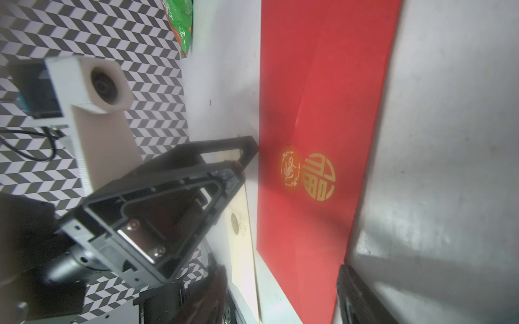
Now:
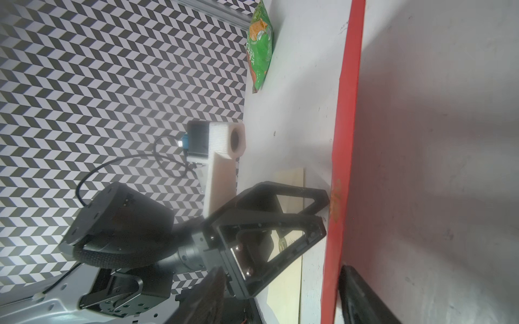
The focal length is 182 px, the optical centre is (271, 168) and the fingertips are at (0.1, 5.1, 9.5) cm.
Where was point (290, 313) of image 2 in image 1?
[249, 285]
